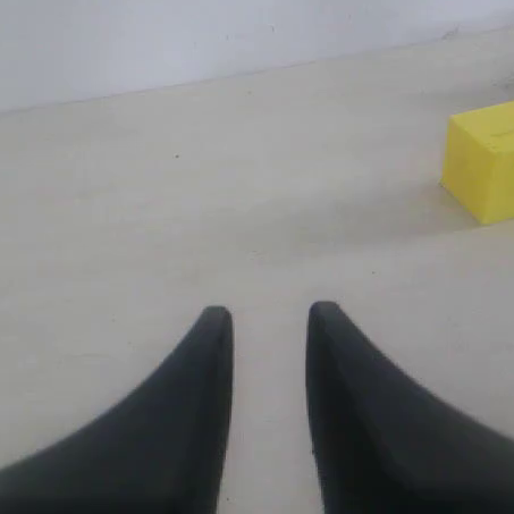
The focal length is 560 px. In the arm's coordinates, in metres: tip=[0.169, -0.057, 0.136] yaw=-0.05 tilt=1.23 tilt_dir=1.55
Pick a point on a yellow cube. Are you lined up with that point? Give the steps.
Yellow cube: pixel (507, 151)
Going straight down, the gripper lands: below the picture
Gap right in the picture ≈ 0.147 m
Gap up in the picture ≈ 0.243 m
Picture right, in the arm's axes = (cos(yaw), sin(yaw)) = (cos(-0.05), sin(-0.05)) = (0.999, -0.050)
Picture up, in the arm's axes = (-sin(yaw), cos(yaw)) = (0.050, 0.999)
Move = gap right * picture right + gap up * picture up = 0.147 * (0.999, -0.050) + 0.243 * (0.050, 0.999) = (0.159, 0.235) m
Target = tip + move = (0.169, -0.057) + (0.159, 0.235) = (0.328, 0.178) m
Length of the move = sqrt(0.159^2 + 0.235^2) = 0.284 m
Lined up (within 0.02 m)? 0.284 >= 0.02, so no
